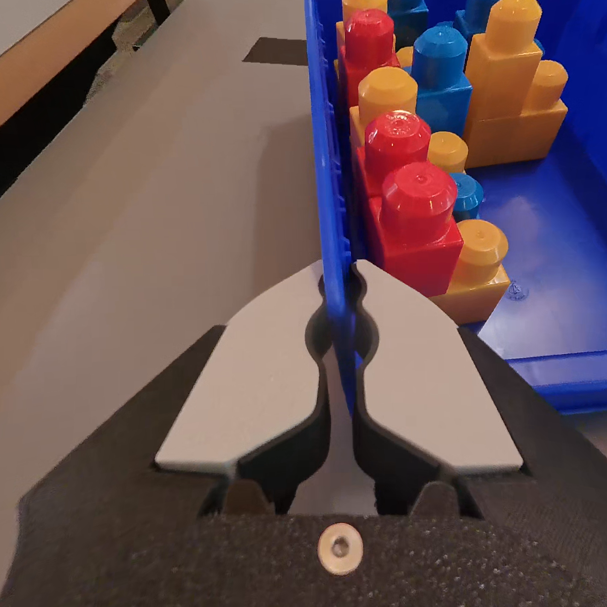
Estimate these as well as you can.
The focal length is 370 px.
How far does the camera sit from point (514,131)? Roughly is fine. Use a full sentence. Seen from the camera, point (514,131) lies at a depth of 23 centimeters.
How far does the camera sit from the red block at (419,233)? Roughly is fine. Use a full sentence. Seen from the camera, the red block at (419,233) lies at a depth of 14 centimeters.
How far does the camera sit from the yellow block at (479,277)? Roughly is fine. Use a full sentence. Seen from the camera, the yellow block at (479,277) lies at a depth of 16 centimeters.
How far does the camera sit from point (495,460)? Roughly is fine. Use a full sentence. Seen from the camera, point (495,460) lies at a depth of 6 centimeters.
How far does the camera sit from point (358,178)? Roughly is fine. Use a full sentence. Seen from the camera, point (358,178) lies at a depth of 18 centimeters.
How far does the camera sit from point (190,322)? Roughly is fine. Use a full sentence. Seen from the camera, point (190,322) lies at a depth of 23 centimeters.
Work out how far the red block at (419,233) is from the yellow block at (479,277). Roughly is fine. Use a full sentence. The real-world distance between the red block at (419,233) and the yellow block at (479,277) is approximately 5 centimeters.
